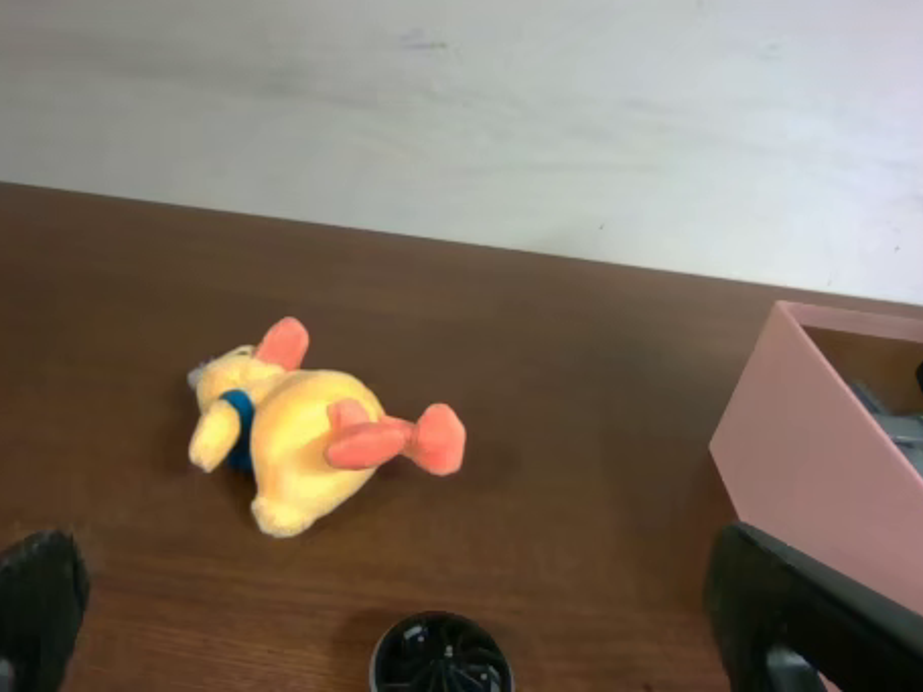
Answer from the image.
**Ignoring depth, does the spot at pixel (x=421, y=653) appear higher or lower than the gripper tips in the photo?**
In the photo, the spot at pixel (x=421, y=653) appears lower than the gripper tips.

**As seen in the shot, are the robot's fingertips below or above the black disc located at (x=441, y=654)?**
In the shot, the robot's fingertips are above the black disc located at (x=441, y=654).

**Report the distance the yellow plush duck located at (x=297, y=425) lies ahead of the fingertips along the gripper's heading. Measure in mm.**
179 millimetres more.

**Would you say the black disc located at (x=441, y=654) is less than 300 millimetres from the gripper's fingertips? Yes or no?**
yes

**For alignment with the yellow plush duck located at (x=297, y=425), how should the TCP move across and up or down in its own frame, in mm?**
It's 46 millimetres left and 99 millimetres down in the gripper's frame.

